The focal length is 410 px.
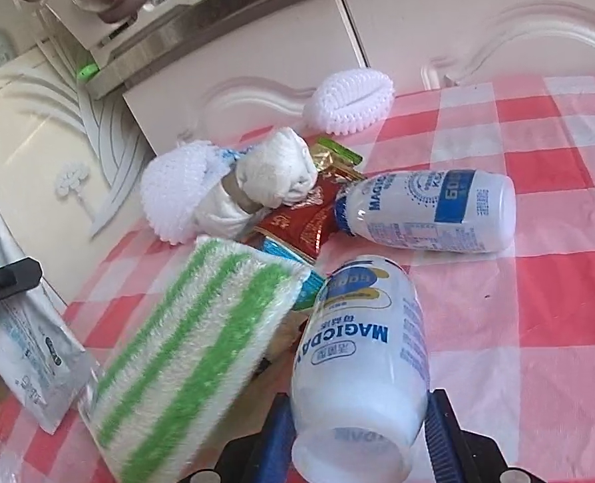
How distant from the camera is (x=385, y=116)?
1.317 feet

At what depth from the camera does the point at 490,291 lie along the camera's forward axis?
0.173m

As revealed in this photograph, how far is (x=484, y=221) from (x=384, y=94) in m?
0.268

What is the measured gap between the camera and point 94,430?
16.7 centimetres

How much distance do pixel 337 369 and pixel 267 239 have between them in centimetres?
16.1

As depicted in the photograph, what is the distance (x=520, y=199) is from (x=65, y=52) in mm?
744

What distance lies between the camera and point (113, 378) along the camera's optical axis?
18.3cm

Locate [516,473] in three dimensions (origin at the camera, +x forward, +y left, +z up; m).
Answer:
(0.064, -0.044, -0.047)

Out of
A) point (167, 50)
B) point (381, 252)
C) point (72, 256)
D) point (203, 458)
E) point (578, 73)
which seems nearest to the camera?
point (203, 458)

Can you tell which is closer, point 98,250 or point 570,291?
point 570,291

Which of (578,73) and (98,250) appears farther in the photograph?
(98,250)

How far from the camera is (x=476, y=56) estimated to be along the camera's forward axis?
1.252 ft

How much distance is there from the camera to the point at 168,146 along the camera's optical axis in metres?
0.651

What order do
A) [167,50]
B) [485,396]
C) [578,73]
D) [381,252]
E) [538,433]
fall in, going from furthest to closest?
1. [167,50]
2. [578,73]
3. [381,252]
4. [485,396]
5. [538,433]

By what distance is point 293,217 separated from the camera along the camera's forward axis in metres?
0.260

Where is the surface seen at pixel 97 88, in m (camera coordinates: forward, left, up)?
(0.595, 0.341, 0.263)

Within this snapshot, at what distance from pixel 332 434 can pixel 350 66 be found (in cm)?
44.1

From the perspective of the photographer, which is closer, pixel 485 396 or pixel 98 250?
pixel 485 396

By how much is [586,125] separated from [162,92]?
56.2cm

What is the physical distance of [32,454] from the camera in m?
0.233

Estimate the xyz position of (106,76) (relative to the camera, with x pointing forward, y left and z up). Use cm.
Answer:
(57.1, 31.3, 27.2)

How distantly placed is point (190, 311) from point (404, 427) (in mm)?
122

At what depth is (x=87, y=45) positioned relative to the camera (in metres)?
0.520
